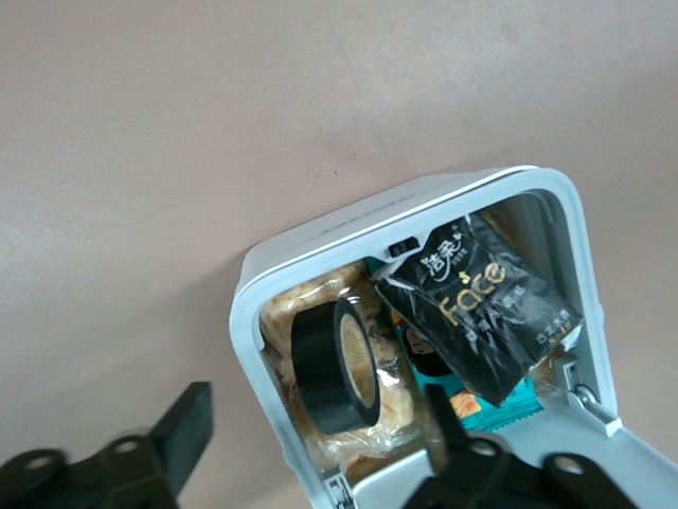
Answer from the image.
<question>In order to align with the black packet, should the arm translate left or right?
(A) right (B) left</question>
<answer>(A) right</answer>
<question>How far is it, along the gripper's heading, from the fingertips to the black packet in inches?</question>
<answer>0.3 inches</answer>
